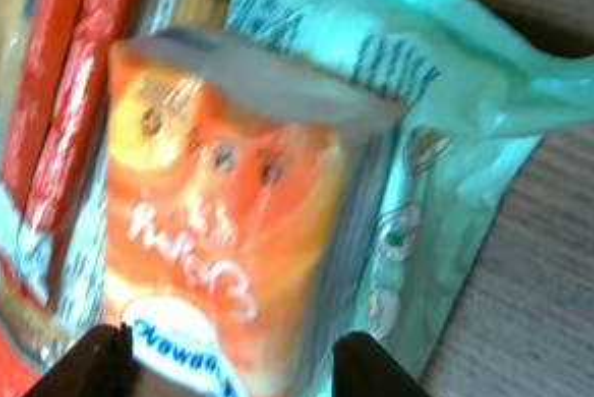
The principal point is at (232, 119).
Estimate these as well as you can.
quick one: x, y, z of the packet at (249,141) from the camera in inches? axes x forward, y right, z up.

(4.2, 0.1, -0.1)

